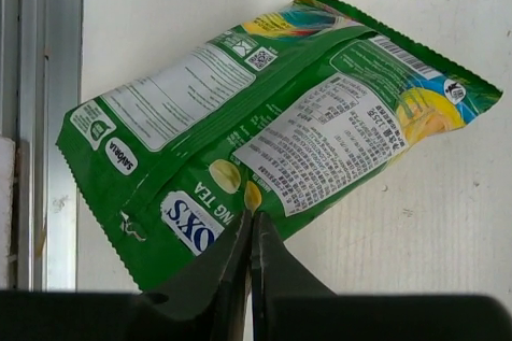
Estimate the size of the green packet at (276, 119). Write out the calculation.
Actual span: about 16.6 cm
Endpoints: (97, 219), (415, 43)
Span in pixels = sqrt((415 - 97)^2 + (219 - 43)^2) = 363 px
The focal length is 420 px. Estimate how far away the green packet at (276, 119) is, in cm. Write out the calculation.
Depth = focal length * actual span / span in pixels = 420 * 16.6 / 363 = 19.2 cm
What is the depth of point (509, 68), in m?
0.255
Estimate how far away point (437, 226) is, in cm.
25.5
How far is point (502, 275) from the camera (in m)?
0.254
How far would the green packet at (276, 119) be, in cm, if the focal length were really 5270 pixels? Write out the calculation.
Depth = focal length * actual span / span in pixels = 5270 * 16.6 / 363 = 241.0 cm
